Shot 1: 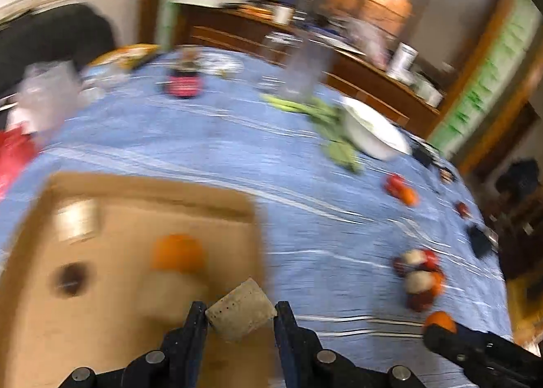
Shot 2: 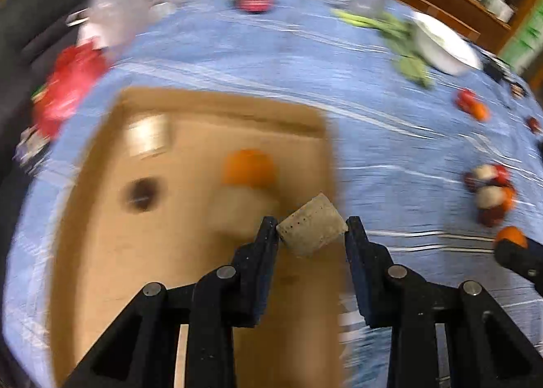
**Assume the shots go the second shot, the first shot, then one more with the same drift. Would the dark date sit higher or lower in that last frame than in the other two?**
lower

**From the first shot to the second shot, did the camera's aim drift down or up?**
down

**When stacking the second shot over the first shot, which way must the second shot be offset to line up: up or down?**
down

